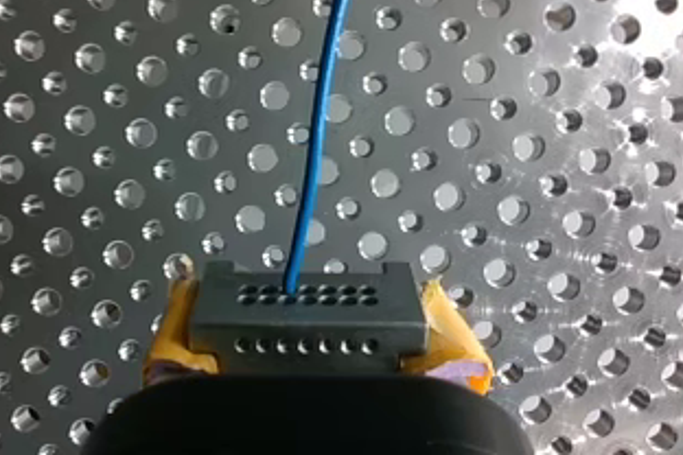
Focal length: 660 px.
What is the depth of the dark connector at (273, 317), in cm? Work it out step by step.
Physical size ≈ 4.1 cm
Edges: (191, 316), (425, 319)
Apparent size = √((425 − 191)² + (319 − 316)²) = 234 px
Distance from the camera = focal length × physical size / apparent size = 660 × 4.1 / 234 = 11.6 cm
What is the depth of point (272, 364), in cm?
11.8
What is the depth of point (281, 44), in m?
0.207
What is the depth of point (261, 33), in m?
0.207
